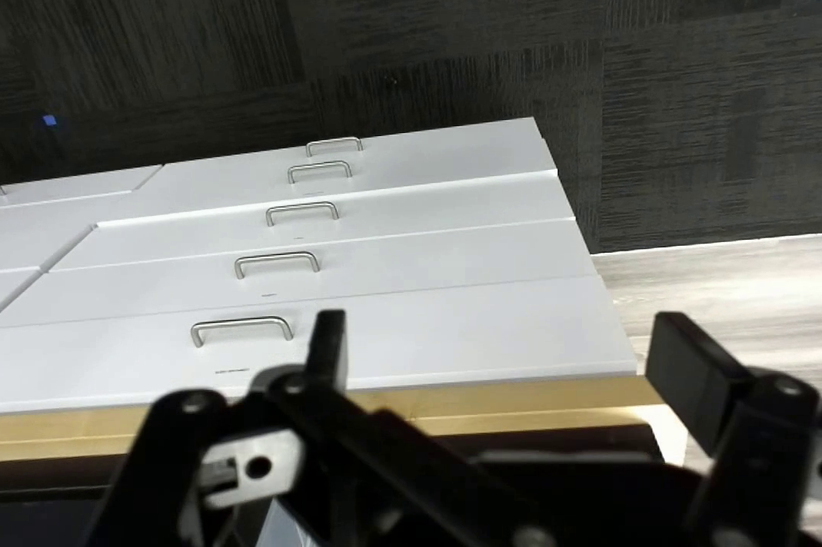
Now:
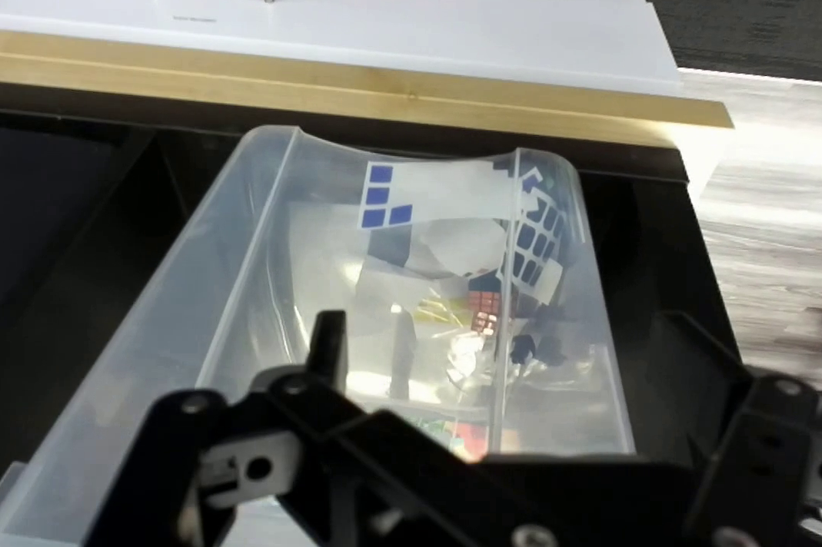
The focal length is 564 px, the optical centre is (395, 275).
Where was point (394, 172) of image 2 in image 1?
hidden
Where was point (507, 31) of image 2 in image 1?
[483, 331]
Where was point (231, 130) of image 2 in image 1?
hidden
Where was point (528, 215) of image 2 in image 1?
hidden
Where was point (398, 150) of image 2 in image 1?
hidden
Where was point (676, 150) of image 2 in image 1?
[646, 424]
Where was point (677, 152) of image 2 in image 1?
[647, 426]
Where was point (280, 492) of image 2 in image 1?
on the gripper
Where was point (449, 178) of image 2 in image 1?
hidden
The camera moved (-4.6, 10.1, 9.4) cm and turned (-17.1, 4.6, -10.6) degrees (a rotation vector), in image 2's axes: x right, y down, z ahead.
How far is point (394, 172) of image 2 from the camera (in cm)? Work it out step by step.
Same point in image 1: hidden, so can't triangulate
Estimated depth ≈ 39.3 cm
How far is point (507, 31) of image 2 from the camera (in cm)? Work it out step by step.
Same point in image 1: (483, 331)
Lens distortion: small
Without the rotation = (483, 331) rotated by (17.1, -4.6, 10.6) degrees = (442, 173)
Shift in y = 173 - 31 = 142 px
Pixels from centre = 173 - 275 = -102 px
Depth = (focal length × move down - pixels from centre × move ahead) / shift = (564 × 10.1 - (-102) × 9.4) / 142 = (5696.4 - (-958.8)) / 142 = 6655.2 / 142 = 46.9 cm
